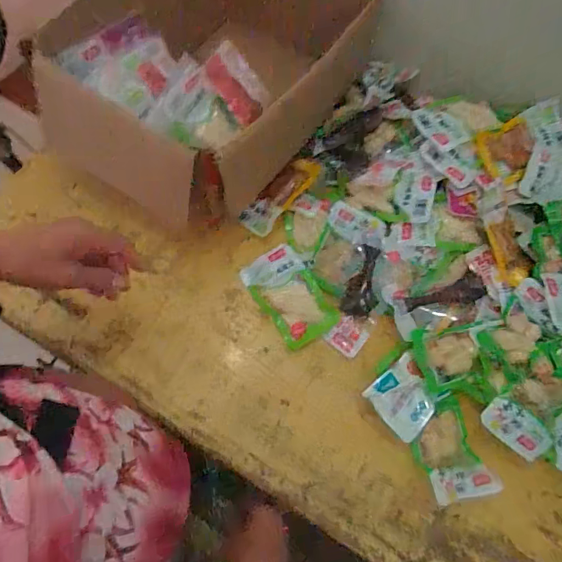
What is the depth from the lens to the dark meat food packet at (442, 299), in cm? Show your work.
Opposite edges: (392, 312), (498, 277)
Real span parallel to the image plane ≈ 14.4 cm
Span in pixels = sqrt((498 - 392)^2 + (312 - 277)^2) = 112 px
Focal length ≈ 440 px
Distance = focal length * real span / span in pixels = 440 * 14.4 / 112 = 56.6 cm
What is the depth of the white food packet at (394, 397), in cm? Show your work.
Opposite edges: (378, 377), (424, 427)
Real span parallel to the image plane ≈ 8.4 cm
Span in pixels = sqrt((424 - 378)^2 + (427 - 377)^2) = 68 px
Distance = focal length * real span / span in pixels = 440 * 8.4 / 68 = 54.4 cm
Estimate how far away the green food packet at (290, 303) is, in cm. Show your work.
Opposite edges: (261, 255), (320, 338)
Real span parallel to the image plane ≈ 13.7 cm
Span in pixels = sqrt((320 - 261)^2 + (338 - 255)^2) = 102 px
Distance = focal length * real span / span in pixels = 440 * 13.7 / 102 = 59.1 cm
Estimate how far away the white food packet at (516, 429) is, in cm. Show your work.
Opposite edges: (488, 404), (548, 453)
Real span parallel to the image plane ≈ 9.0 cm
Span in pixels = sqrt((548 - 488)^2 + (453 - 404)^2) = 77 px
Distance = focal length * real span / span in pixels = 440 * 9.0 / 77 = 51.4 cm
